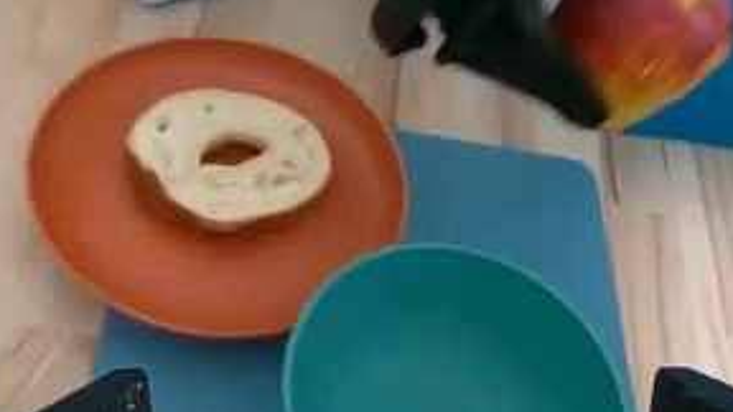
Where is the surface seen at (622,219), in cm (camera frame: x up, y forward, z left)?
(-0.9, 51.9, -15.9)

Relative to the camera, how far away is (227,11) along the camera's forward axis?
56.0 centimetres

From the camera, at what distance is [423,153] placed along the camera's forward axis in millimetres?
515

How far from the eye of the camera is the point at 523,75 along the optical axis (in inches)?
14.78

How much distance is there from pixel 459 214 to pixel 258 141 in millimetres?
127

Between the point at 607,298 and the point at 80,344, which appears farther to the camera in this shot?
the point at 607,298

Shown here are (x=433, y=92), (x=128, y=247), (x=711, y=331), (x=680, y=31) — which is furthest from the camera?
(x=433, y=92)

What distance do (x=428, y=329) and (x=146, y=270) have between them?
0.472ft

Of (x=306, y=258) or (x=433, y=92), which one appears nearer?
(x=306, y=258)

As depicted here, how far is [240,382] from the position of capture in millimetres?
396

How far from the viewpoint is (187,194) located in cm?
42.0

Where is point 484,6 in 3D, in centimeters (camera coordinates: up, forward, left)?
(8.4, 35.7, -5.0)

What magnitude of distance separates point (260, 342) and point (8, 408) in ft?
0.402

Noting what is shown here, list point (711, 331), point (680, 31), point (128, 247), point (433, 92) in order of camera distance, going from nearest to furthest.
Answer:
point (680, 31), point (128, 247), point (711, 331), point (433, 92)

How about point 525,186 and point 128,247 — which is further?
point 525,186

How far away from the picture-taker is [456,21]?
0.366 metres

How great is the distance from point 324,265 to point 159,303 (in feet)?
0.285

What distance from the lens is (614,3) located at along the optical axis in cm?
35.5

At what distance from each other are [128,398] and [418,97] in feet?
1.536

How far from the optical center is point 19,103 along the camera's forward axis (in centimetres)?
47.6

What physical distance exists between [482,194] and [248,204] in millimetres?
155

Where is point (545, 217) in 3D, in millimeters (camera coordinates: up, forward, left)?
(-8, 505, -109)

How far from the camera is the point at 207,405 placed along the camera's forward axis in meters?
0.385
